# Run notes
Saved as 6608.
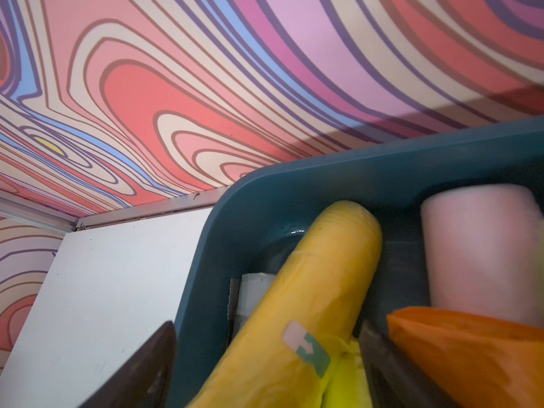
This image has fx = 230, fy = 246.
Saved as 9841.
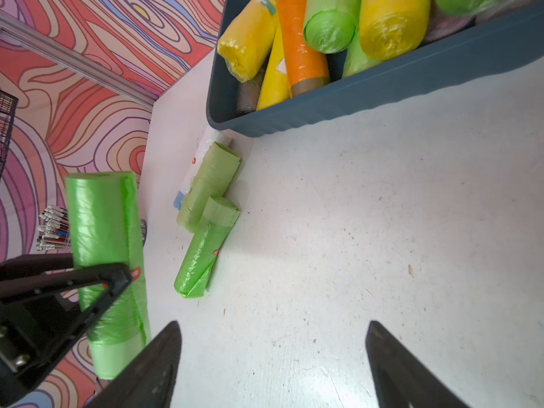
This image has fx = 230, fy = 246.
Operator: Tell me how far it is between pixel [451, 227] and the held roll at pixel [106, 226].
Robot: About 254 millimeters.
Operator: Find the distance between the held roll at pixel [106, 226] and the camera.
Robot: Looks like 160 millimeters.
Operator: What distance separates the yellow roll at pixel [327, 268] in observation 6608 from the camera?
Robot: Roughly 132 millimeters.
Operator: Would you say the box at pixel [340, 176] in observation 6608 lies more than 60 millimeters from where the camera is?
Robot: Yes.
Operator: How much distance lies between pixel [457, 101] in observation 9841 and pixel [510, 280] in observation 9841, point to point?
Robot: Around 131 millimeters.
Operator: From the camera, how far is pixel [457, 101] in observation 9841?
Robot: That's 187 millimeters.
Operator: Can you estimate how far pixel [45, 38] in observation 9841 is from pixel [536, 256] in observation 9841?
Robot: It's about 939 millimeters.
